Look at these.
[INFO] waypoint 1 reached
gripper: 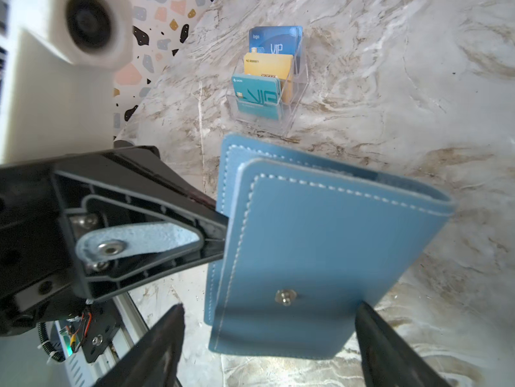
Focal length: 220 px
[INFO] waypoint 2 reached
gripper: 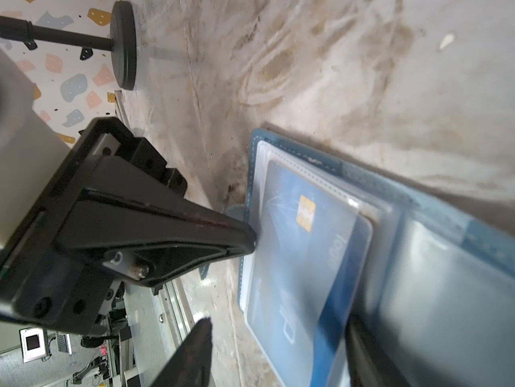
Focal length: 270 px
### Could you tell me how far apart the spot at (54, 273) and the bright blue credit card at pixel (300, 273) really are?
around 10.1 centimeters

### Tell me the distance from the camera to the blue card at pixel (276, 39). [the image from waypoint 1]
around 31.3 centimeters

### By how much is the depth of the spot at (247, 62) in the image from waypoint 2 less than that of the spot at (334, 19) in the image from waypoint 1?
22.0 centimeters

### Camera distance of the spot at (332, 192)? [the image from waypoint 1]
around 6.8 centimeters

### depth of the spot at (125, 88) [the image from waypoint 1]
around 57.6 centimeters

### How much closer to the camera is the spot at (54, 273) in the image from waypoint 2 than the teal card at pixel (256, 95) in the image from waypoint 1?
21.3 centimeters

